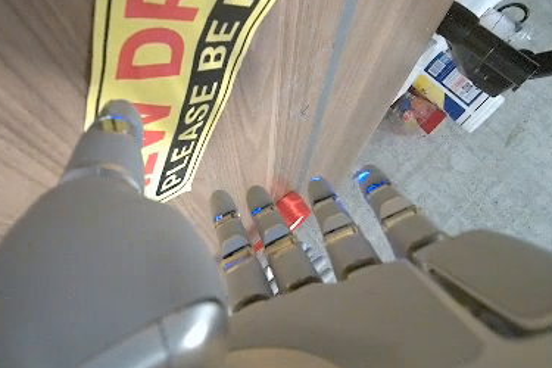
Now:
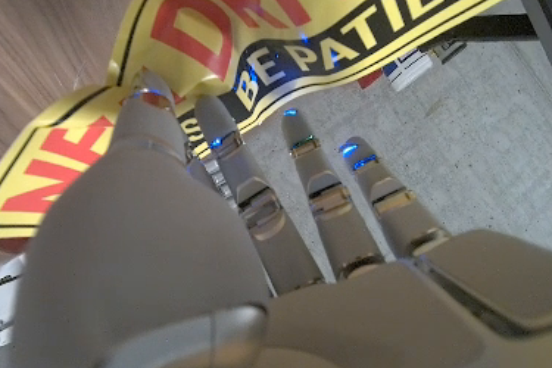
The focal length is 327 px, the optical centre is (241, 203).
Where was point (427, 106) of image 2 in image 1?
[505, 135]
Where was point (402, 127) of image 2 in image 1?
[481, 162]
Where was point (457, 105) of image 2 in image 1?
[540, 126]
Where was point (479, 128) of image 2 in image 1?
out of view
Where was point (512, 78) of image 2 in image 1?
out of view
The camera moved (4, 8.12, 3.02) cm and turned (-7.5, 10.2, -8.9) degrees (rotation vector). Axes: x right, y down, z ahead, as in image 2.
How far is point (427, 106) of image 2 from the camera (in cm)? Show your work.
Match in image 1: (505, 135)
Lens distortion: small, but non-square pixels can throw off triangulation
Estimated depth ≈ 114.3 cm
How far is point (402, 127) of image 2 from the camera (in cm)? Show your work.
Match in image 1: (481, 162)
Lens distortion: small, but non-square pixels can throw off triangulation
Estimated depth ≈ 111.1 cm
